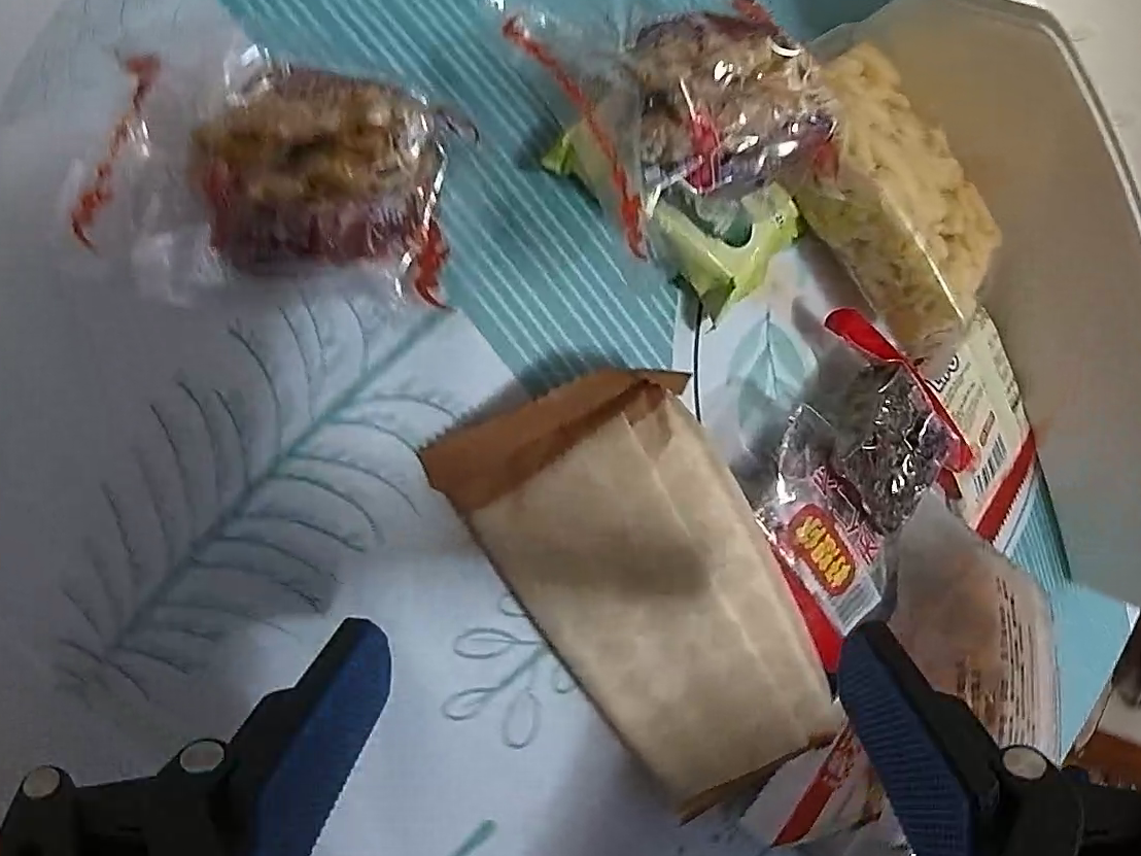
<question>With the yellow rice block at (900, 196) as the reference, is the brown paper bag at (641, 575) to its left or right in the image?
A) left
B) right</question>
<answer>A</answer>
<question>Which 3D move takes the green packet at (714, 245) to the nut cake at (323, 173), stated as camera left/right, up/down and forward/back distances?
A) left 8.1 cm, up 0.3 cm, back 4.3 cm
B) right 8.1 cm, up 0.3 cm, back 4.3 cm</question>
<answer>A</answer>
<question>Is the brown paper bag at (641, 575) too wide to fit between the fingers when they open to 8 cm?
A) No
B) Yes</question>
<answer>A</answer>
<question>If the robot picked up the green packet and carried it over to the brown paper bag at (641, 575), would it move up or down in the image?
A) up
B) down</question>
<answer>B</answer>
